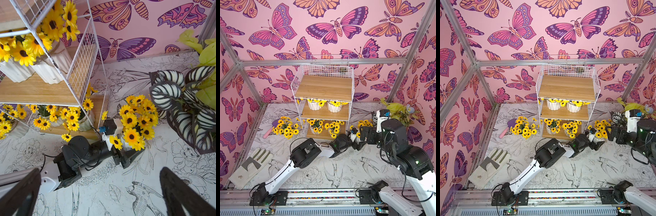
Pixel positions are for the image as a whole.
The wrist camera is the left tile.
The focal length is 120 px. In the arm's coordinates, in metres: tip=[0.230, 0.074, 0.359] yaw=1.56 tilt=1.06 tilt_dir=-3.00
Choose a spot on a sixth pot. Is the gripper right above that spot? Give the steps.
Sixth pot: at (135, 129)
Going straight down, the gripper lands at: (129, 186)
Offset right in the picture ≈ 0.036 m
Offset up in the picture ≈ 0.105 m
Picture right, in the arm's axes = (cos(yaw), sin(yaw)) = (cos(1.56), sin(1.56)) = (0.011, 1.000)
Picture up, in the arm's axes = (-sin(yaw), cos(yaw)) = (-1.000, 0.011)
Move = offset right × picture right + offset up × picture up = 0.036 × (0.011, 1.000) + 0.105 × (-1.000, 0.011) = (-0.105, 0.037) m
Goal = tip + move = (0.230, 0.074) + (-0.105, 0.037) = (0.125, 0.111) m
Length of the move = √((-0.105)² + 0.037²) = 0.111 m
Lined up (within 0.02 m)? 0.111 ≥ 0.02, so no
